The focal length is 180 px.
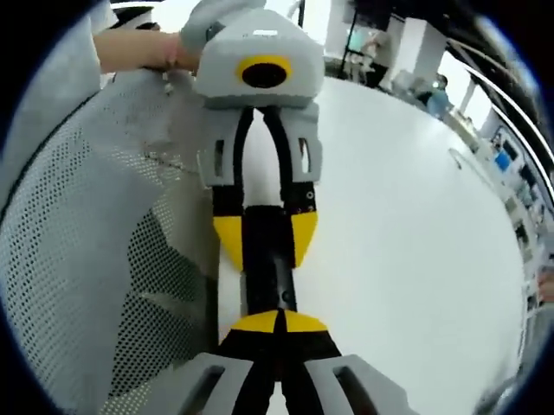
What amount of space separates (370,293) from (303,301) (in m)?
0.07

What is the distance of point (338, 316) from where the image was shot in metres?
0.13

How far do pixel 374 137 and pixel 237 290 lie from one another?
34.4 centimetres

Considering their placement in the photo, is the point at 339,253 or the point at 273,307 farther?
the point at 339,253

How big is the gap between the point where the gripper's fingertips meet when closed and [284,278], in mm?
15

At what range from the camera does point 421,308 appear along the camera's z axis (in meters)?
0.14

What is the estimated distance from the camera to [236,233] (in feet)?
0.42

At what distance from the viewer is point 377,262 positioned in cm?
16.3

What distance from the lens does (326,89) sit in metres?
0.43

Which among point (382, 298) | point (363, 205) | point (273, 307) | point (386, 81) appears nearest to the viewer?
point (273, 307)

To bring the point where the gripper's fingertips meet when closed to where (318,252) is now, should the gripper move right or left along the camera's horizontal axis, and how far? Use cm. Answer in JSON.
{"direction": "right", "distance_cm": 2.6}

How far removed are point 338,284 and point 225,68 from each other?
0.17 m

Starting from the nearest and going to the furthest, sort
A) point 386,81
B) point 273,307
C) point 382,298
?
point 273,307
point 382,298
point 386,81

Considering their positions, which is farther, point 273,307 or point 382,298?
point 382,298

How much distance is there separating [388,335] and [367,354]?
29mm

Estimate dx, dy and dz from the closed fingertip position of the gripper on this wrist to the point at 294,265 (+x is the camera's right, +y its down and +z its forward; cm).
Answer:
(0.2, -2.0, 1.6)

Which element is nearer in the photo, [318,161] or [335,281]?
[318,161]

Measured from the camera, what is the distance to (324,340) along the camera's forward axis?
0.07 m

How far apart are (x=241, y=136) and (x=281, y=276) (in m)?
0.11

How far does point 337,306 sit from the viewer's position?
0.14 m

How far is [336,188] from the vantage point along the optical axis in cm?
20.8

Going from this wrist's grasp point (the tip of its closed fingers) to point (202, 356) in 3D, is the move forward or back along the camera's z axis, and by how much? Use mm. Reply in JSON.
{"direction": "back", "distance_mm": 81}

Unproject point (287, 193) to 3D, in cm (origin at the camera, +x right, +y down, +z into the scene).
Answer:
(0.7, -2.0, 13.0)

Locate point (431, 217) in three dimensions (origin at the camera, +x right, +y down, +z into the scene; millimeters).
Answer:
(231, -6, 204)

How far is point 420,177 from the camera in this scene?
24.9 cm

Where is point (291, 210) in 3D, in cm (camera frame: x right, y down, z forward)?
(1.0, -0.8, 13.1)

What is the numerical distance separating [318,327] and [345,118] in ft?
1.24
